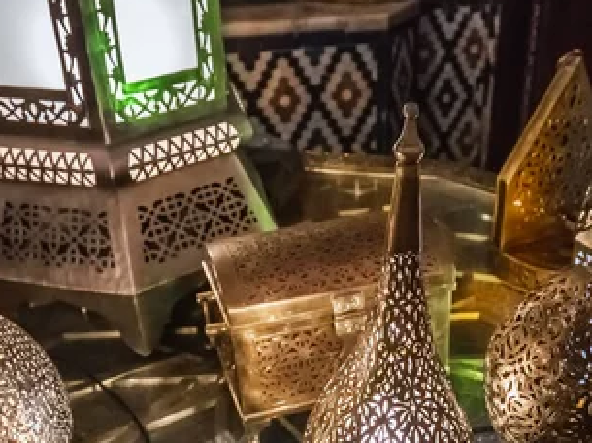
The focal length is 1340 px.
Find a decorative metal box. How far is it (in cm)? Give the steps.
Pixel: (303, 306)
Endpoints: (216, 348), (447, 236)
Size in the image = √((447 − 216)² + (348 − 236)²) = 257 px
True size ≈ 23.3 cm
Depth = focal length × true size / size in the image = 1340 × 23.3 / 257 = 121.5 cm
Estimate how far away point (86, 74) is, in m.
1.19
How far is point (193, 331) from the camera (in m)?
1.41
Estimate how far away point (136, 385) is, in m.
1.34
